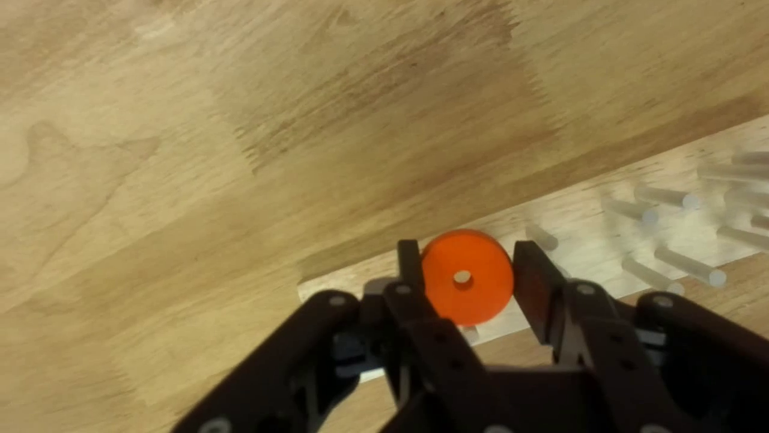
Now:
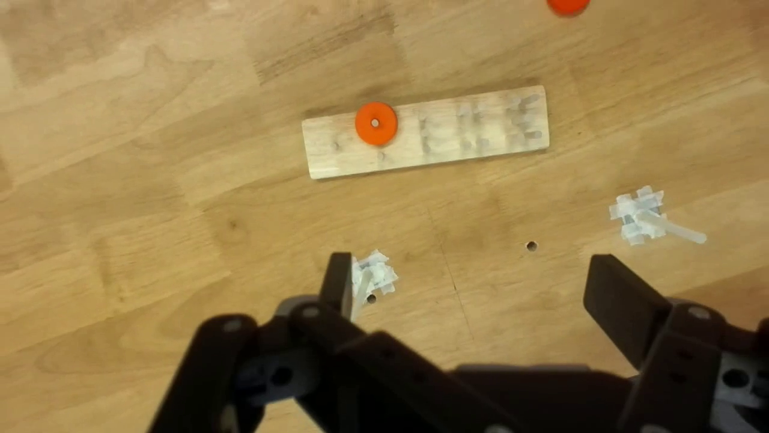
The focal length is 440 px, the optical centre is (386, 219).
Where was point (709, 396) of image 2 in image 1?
on the gripper
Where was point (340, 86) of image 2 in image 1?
[411, 157]
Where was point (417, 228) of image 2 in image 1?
hidden
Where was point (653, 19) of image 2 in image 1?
out of view
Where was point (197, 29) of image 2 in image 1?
[119, 82]
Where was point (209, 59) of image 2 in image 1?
[149, 135]
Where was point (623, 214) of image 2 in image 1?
out of view
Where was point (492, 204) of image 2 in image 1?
hidden
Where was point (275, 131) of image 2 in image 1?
[292, 257]
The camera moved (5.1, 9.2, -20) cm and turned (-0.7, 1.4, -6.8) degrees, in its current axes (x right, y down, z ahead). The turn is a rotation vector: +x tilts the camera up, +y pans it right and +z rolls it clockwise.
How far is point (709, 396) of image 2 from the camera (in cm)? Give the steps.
In image 1: it moves with the camera, so can't triangulate
Depth ~ 8.1 cm
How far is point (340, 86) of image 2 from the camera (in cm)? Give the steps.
In image 1: (411, 157)
Lens distortion: small
With the camera's turn undone = (411, 157) rotated by (0.7, -1.4, 6.8) degrees = (408, 154)
Parallax in x = 408 - 340 = 68 px
Pixels from centre = 408 - 386 = 22 px
Depth = (focal length * move right - pixels from centre * move ahead) / parallax = (440 * 5.1 - 22 * (-20)) / 68 = (2244 - (-440)) / 68 = 2684 / 68 = 39.5 cm
